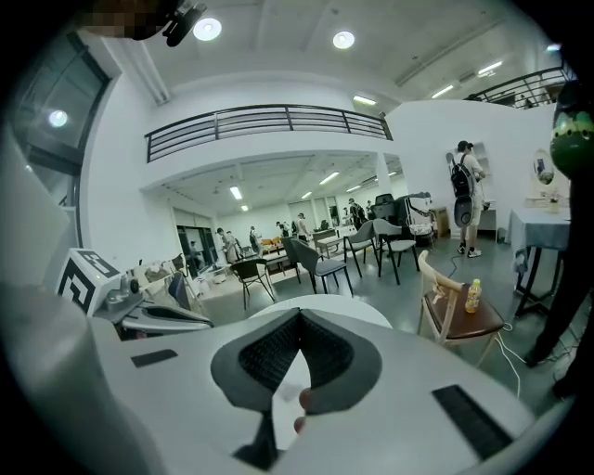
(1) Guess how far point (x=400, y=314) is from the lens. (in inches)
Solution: around 41.4 in
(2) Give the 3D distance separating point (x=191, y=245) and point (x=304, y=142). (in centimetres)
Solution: around 469.3 cm
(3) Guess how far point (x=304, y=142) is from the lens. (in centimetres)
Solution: around 260.5 cm
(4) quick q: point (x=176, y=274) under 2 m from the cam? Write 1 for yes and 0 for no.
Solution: 1
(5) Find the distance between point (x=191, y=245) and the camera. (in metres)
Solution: around 4.148 m
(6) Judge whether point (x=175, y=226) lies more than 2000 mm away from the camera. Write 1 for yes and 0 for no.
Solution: 1
